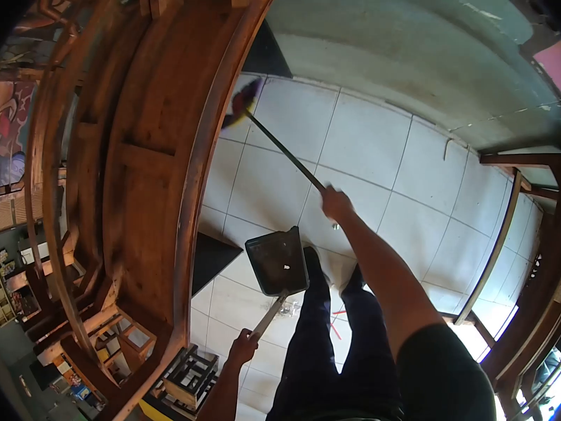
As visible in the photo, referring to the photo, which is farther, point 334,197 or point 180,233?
point 334,197

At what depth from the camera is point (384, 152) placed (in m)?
0.979

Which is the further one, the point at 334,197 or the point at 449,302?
the point at 449,302

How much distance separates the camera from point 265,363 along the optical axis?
131.9 centimetres

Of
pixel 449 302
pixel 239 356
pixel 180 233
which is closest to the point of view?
pixel 180 233

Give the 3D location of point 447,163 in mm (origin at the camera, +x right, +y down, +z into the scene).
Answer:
(907, -264, 896)

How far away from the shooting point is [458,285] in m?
0.984

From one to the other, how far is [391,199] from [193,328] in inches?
68.57

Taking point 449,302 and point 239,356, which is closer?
point 239,356

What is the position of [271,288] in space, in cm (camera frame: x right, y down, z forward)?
(-4.1, 34.3, 90.4)

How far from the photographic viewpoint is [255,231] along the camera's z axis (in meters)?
1.217

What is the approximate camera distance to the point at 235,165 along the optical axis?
1.156m

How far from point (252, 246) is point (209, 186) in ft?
1.605

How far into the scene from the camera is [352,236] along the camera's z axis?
455 millimetres

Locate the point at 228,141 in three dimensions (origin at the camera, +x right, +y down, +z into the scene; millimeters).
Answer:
(-292, -384, 1144)

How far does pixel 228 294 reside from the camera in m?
1.335

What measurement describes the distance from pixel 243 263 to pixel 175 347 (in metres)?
0.797

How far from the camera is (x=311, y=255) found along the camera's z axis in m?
1.105

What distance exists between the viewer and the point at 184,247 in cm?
40.1

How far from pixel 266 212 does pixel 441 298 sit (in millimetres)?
1248

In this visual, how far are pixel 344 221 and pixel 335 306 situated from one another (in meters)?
0.900

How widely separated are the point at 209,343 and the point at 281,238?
1.315 m

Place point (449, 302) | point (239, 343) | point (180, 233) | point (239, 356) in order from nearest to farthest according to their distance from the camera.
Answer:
point (180, 233)
point (239, 356)
point (239, 343)
point (449, 302)
